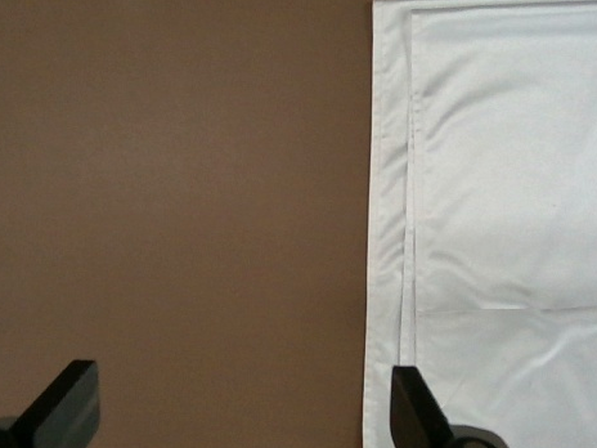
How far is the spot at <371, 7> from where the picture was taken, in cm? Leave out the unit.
58.5
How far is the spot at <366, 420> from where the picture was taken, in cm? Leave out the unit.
61.9
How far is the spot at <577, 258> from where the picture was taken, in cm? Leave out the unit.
59.6
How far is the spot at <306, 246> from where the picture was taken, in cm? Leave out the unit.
60.9
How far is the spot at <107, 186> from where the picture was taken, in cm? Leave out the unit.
61.3
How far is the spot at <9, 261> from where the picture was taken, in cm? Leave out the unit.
62.5
